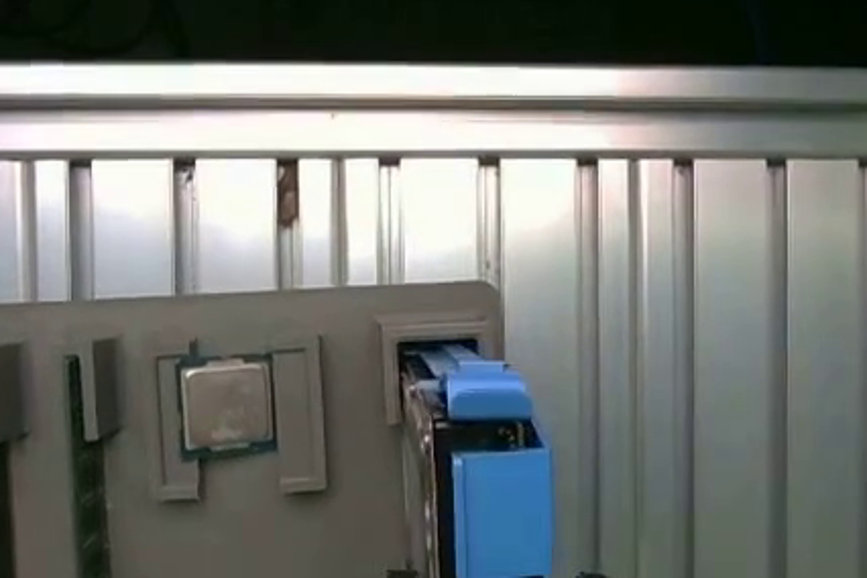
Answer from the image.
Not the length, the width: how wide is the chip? 3 centimeters.
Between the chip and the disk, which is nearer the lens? The disk.
